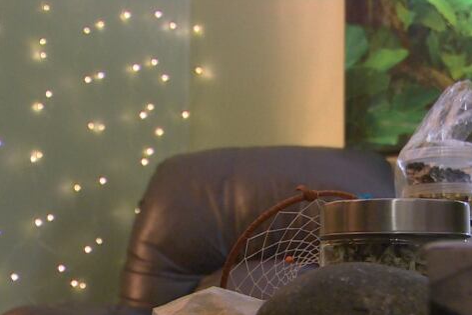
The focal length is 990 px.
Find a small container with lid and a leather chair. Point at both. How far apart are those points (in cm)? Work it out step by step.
Small container with lid: at (388, 230), depth ≈ 70.3 cm
Leather chair: at (200, 230), depth ≈ 208.1 cm
Offset across the image ≈ 30.5 cm
Depth offset = 208.1 - 70.3 = 137.8 cm
Straight-line distance = √(offset across the image² + depth offset²) = √(30.5² + 137.8²) = 141.1 cm
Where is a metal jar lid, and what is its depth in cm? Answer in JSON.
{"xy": [396, 216], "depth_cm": 70.0}
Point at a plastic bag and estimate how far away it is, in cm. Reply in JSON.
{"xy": [446, 151], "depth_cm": 93.8}
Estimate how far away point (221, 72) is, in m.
2.66
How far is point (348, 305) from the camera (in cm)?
62.3
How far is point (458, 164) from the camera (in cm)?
93.9
